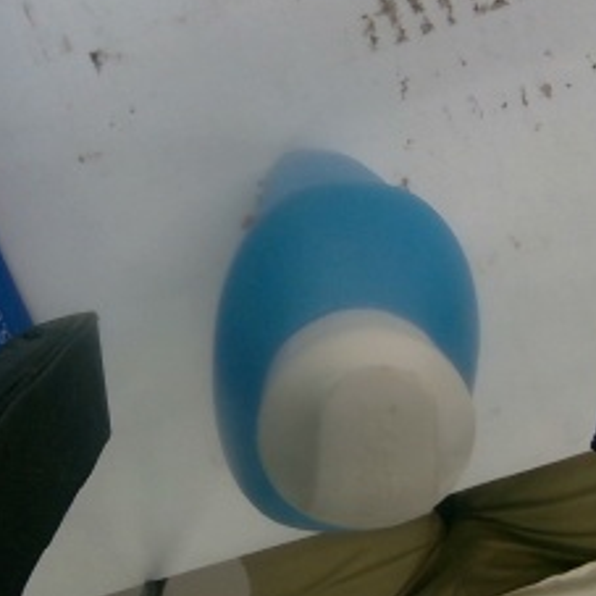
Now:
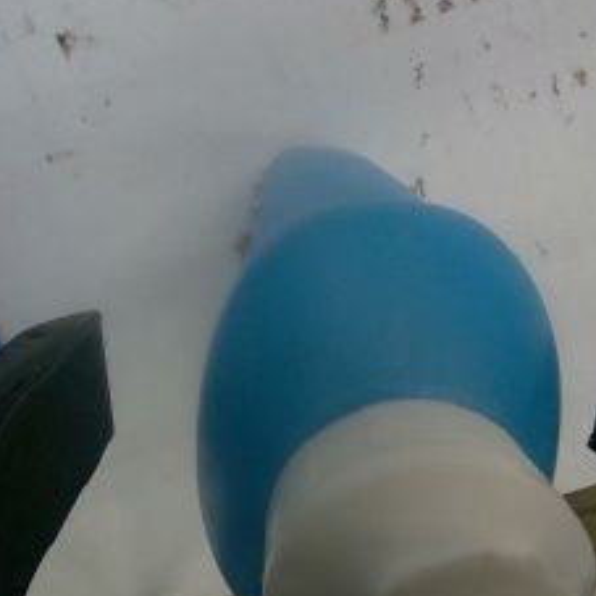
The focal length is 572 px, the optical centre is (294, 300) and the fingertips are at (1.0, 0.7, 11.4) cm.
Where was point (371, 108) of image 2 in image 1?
[362, 117]
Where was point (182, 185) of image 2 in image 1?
[196, 183]
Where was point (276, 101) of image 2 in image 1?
[279, 109]
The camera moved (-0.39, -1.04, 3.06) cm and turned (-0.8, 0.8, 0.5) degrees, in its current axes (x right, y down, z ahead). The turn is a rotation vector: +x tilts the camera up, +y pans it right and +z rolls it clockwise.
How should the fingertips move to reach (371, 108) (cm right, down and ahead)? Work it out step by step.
In image 1: (362, 117)
Lens distortion: small
Corrected for the turn = (362, 117) rotated by (0.8, -0.8, -0.5) degrees = (353, 108)
Disparity in x = 353 − 371 = -18 px
Pixels from centre = 353 − 294 = 59 px
Depth = (focal length × move right − pixels from centre × move ahead) ÷ disparity = (572 × (-0.39) − 59 × 3.06) ÷ (-18) = (-223.08 − 180.54) ÷ (-18) = -403.62 ÷ (-18) = 22.4 cm
Right of the camera = (x − centre x) × depth ÷ focal length = (371 − 294) × 22.4 ÷ 572 = 3.0 cm
Down from the camera = (y − centre y) × depth ÷ focal length = (108 − 300) × 22.4 ÷ 572 = -7.5 cm
From the fingertips = (right, down, depth) − fingertips = (3.0, -7.5, 22.4) − (1.0, 0.7, 11.4) = (2.0, -8.2, 11.0) cm
Would the fingertips close on that exact spot? no
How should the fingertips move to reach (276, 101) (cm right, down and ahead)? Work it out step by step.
In image 1: (279, 109)
Lens distortion: small
Corrected for the turn = (279, 109) rotated by (0.8, -0.8, -0.5) degrees = (269, 100)
Disparity in x = 269 − 276 = -7 px, too small to triangulate
Depth ≈ 21.8 cm
Right of the camera = (x − centre x) × depth ÷ focal length = (276 − 294) × 21.8 ÷ 572 = -0.7 cm
Down from the camera = (y − centre y) × depth ÷ focal length = (101 − 300) × 21.8 ÷ 572 = -7.6 cm
From the fingertips = (right, down, depth) − fingertips = (-0.7, -7.6, 21.8) − (1.0, 0.7, 11.4) = (-1.7, -8.3, 10.4) cm
Would the fingertips close on that exact spot? no
